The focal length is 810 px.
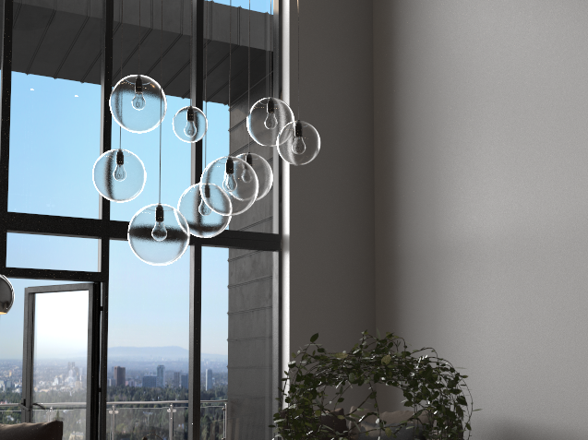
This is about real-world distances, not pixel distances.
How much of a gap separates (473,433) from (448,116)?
9.02 feet

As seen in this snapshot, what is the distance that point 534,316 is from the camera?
19.8 ft

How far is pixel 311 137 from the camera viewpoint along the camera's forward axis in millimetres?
3413

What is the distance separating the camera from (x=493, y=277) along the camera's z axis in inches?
255

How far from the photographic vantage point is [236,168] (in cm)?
322

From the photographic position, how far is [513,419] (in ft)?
20.0

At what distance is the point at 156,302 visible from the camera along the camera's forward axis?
729cm

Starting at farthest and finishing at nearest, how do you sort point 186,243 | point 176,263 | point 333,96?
1. point 333,96
2. point 176,263
3. point 186,243

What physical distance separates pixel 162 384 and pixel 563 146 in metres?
3.93

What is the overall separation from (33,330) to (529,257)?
14.5ft

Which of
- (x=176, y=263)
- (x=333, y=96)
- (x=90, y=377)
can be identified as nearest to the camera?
(x=90, y=377)

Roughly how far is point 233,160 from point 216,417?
462 cm

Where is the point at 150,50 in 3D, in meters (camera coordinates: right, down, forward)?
(-1.33, -1.56, 7.69)

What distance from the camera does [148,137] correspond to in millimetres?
7534

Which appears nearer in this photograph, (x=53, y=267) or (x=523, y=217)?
(x=523, y=217)

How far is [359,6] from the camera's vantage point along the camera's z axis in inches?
335

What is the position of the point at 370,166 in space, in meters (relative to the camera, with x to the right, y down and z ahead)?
(0.77, -0.53, 8.26)

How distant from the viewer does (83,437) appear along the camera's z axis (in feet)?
22.6

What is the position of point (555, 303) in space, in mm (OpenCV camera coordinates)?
(1898, 606, 5854)

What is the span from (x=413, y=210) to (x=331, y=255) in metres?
0.91

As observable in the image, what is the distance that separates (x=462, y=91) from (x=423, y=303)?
6.15 feet

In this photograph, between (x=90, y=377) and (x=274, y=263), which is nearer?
(x=90, y=377)
